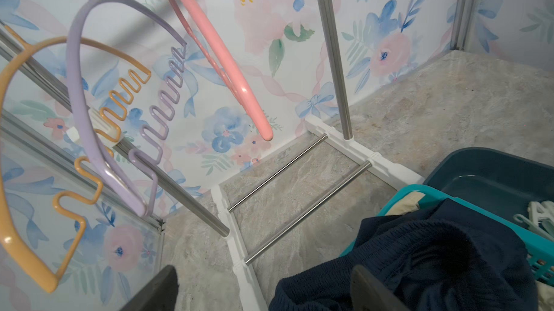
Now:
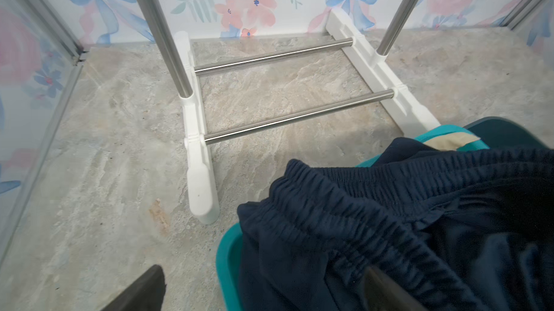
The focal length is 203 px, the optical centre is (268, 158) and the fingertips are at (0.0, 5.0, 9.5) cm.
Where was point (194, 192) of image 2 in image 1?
[247, 309]
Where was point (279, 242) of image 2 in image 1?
out of view
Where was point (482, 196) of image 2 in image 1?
[426, 251]
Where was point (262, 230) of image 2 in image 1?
out of view
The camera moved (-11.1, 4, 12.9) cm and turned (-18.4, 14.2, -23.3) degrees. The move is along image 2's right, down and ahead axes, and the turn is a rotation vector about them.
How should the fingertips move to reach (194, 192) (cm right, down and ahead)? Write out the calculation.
In image 1: (247, 309)
Lens distortion: small, but non-square pixels can throw off triangulation
Depth by eye ~ 27.5 cm
Right of the camera ~ -10.0 cm
Down from the camera ~ 4.3 cm
Offset = (right, down, depth) - fingertips = (-10.0, 4.3, 27.5) - (0.0, 5.0, 9.5) = (-10.0, -0.7, 18.0) cm
Between the fingers? no
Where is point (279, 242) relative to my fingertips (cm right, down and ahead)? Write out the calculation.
In image 1: out of view, so can't triangulate
Depth by eye ~ 11.6 cm
Right of the camera ~ 0.6 cm
Down from the camera ~ 4.5 cm
Offset = (right, down, depth) - fingertips = (0.6, 4.5, 11.6) - (0.0, 5.0, 9.5) = (0.6, -0.5, 2.1) cm
Between the fingers? no
